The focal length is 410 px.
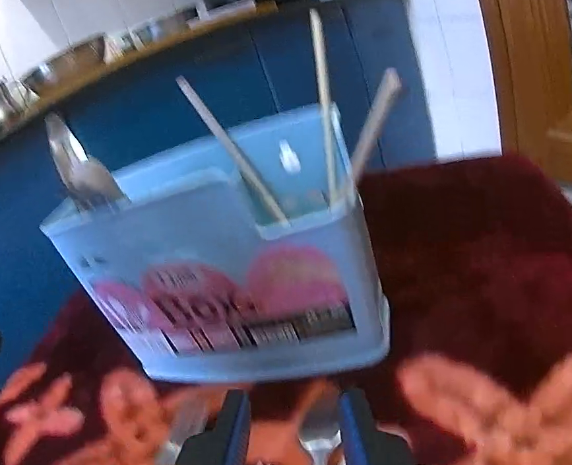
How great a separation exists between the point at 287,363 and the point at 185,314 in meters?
0.07

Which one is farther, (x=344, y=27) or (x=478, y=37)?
(x=478, y=37)

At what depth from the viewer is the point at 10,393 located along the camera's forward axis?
317 millimetres

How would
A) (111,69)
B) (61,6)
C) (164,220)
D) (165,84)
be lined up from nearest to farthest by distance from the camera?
(164,220) < (111,69) < (165,84) < (61,6)

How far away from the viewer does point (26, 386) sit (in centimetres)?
32.0

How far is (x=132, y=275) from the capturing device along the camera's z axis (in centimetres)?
22.6

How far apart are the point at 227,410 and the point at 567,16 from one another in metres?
1.47

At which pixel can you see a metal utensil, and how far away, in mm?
[315,455], 180 mm

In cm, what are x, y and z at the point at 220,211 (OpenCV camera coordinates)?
(-3.1, -1.0, 19.2)

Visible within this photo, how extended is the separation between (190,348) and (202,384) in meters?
0.03

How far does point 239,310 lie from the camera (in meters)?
0.23

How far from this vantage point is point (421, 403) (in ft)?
0.66

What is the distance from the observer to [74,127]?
0.64 meters

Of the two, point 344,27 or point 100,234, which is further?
point 344,27

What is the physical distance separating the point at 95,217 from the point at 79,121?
549 millimetres

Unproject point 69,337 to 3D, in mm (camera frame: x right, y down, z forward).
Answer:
(-234, 104, 380)

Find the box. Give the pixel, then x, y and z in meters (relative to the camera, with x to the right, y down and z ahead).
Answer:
[239, 283], at (-0.025, 0.027, 0.216)

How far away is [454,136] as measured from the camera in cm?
152.8

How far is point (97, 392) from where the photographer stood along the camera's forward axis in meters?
0.29
